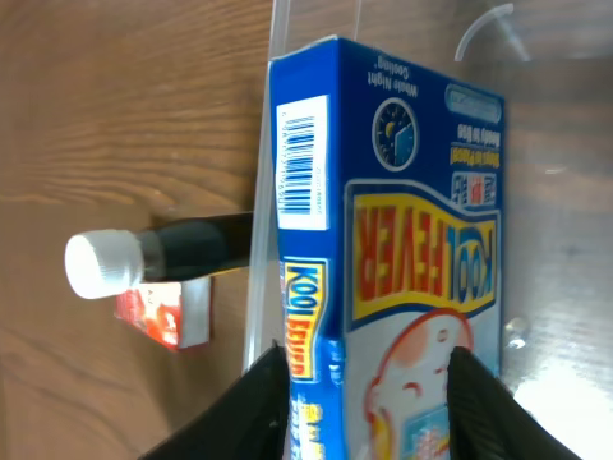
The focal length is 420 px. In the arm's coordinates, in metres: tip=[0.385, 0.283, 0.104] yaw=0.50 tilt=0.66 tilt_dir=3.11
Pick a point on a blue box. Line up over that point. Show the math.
Blue box: pixel (397, 243)
Spot straight below the gripper: (476, 305)
Error right in the image ≈ -0.009 m
Error up in the image ≈ 0.027 m
Image right, in the arm's axes = (cos(yaw), sin(yaw)) = (cos(0.50), sin(0.50)) = (0.878, 0.479)
Image up, in the arm's axes = (-sin(yaw), cos(yaw)) = (-0.479, 0.878)
Move = error right × image right + error up × image up = -0.009 × (0.878, 0.479) + 0.027 × (-0.479, 0.878) = (-0.021, 0.019) m
Target = tip + move = (0.385, 0.283) + (-0.021, 0.019) = (0.364, 0.302) m
Length of the move = √((-0.021)² + 0.019²) = 0.028 m
Already lined up (within 0.02 m)? 0.028 ≥ 0.02, so no
